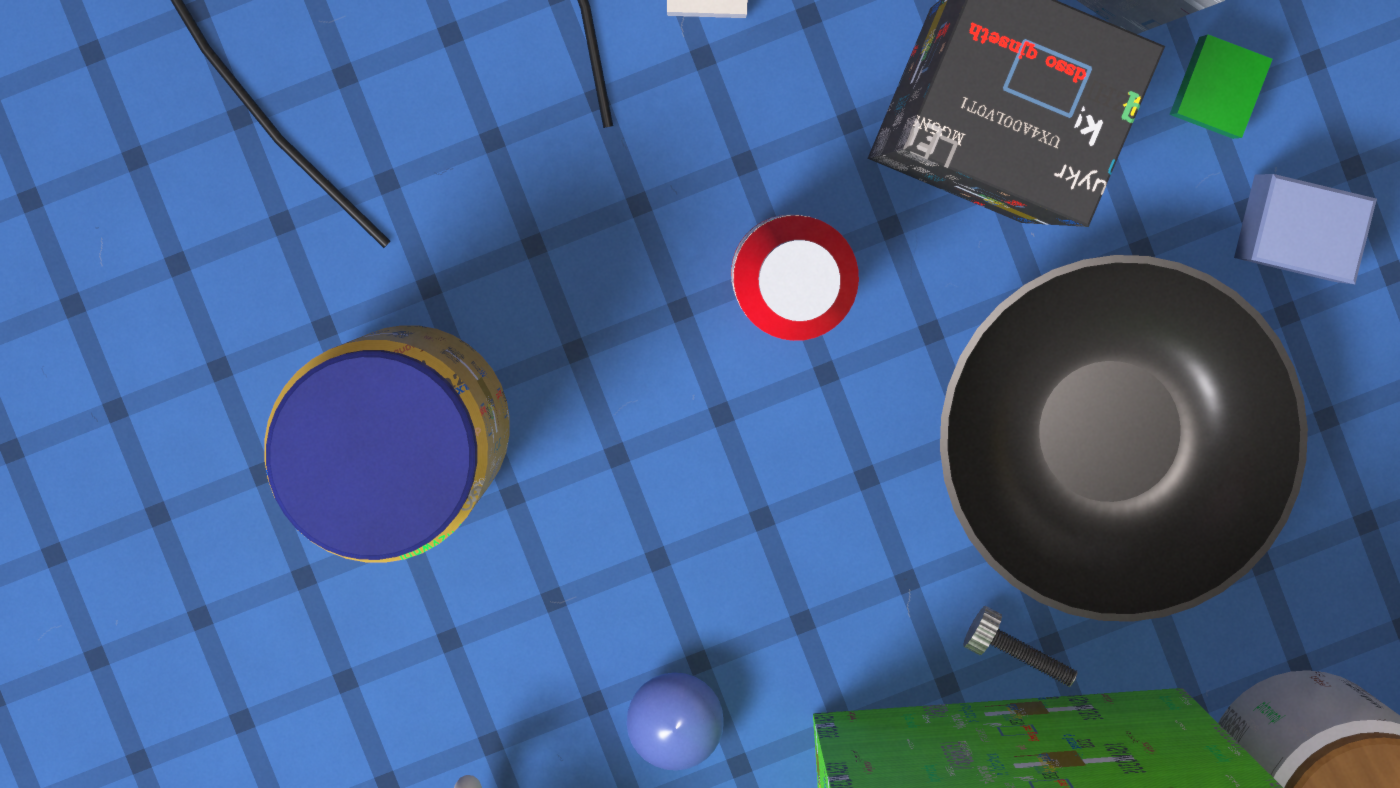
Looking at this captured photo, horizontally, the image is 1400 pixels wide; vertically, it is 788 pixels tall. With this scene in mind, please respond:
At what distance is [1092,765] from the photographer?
1.029 metres

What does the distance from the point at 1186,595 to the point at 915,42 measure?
0.822 feet

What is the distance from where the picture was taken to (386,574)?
1.167 m

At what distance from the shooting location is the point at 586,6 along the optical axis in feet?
3.765

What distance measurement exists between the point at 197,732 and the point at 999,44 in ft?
1.506

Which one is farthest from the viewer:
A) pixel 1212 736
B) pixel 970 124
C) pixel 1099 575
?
pixel 1099 575

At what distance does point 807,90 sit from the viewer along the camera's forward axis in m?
1.154

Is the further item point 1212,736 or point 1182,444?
point 1182,444

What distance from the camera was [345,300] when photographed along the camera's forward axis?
3.805 feet

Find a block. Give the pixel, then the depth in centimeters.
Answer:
(1305,228), 111.9 centimeters

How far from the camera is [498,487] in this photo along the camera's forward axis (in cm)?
116.5

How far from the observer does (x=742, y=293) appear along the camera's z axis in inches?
42.35

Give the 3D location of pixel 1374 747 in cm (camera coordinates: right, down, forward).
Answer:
(24.8, 13.0, 103.4)

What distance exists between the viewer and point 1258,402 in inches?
45.04

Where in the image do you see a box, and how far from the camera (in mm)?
(1017, 106), 958 mm

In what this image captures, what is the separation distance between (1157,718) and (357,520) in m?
0.328

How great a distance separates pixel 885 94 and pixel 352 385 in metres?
0.274

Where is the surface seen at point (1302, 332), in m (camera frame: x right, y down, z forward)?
(0.249, -0.025, 1.162)

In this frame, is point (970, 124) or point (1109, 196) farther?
point (1109, 196)
